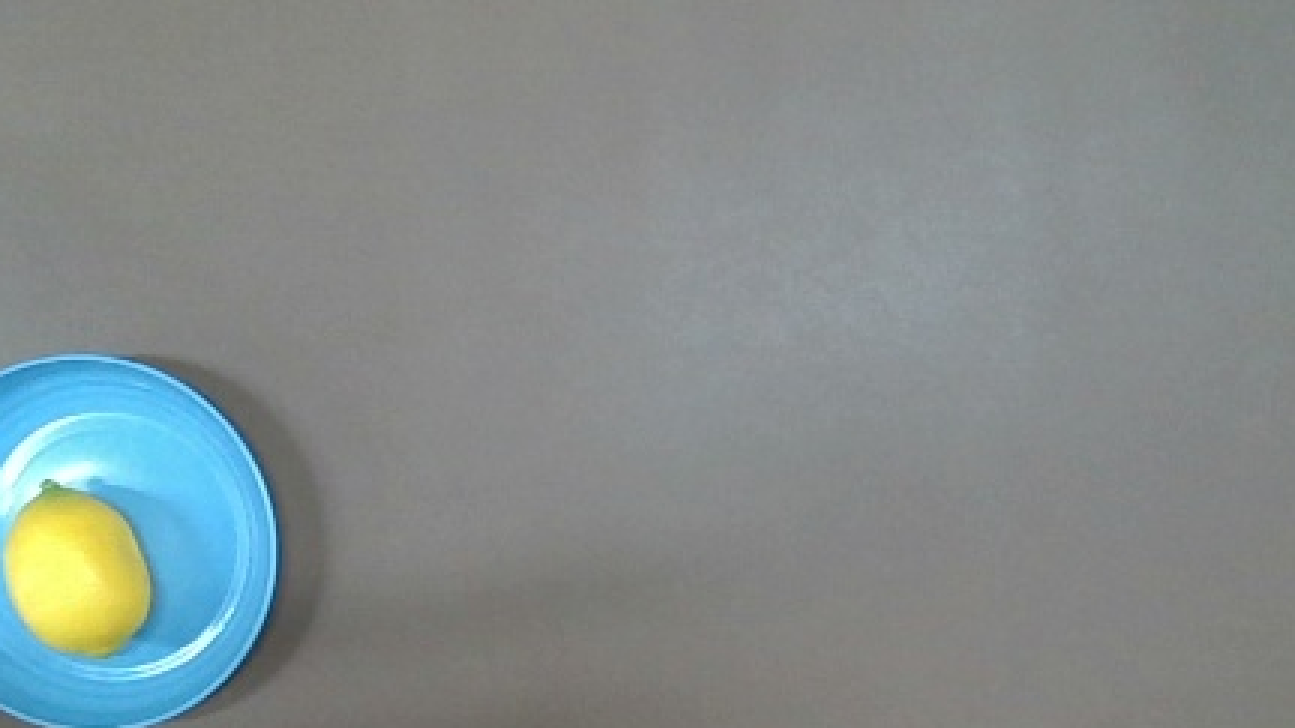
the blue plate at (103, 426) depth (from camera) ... 0.608 m
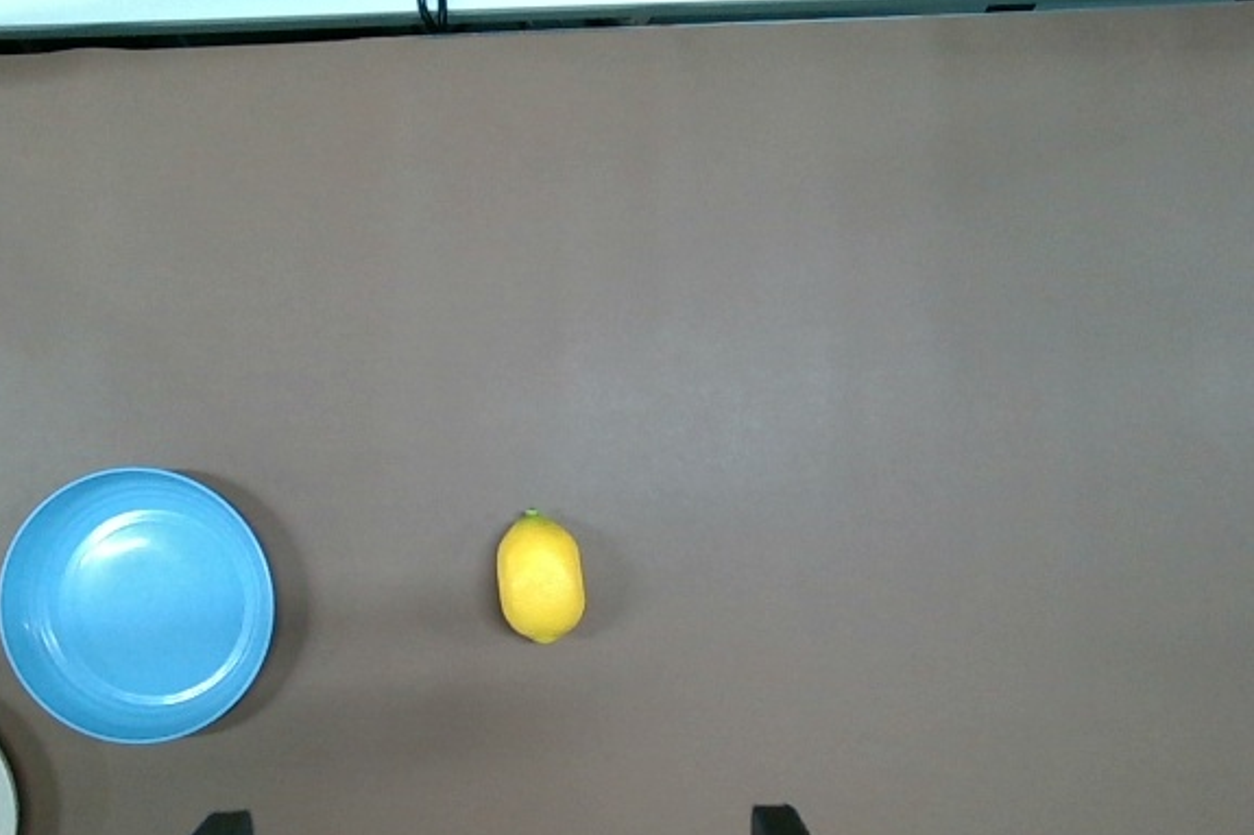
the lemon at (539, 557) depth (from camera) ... 0.566 m
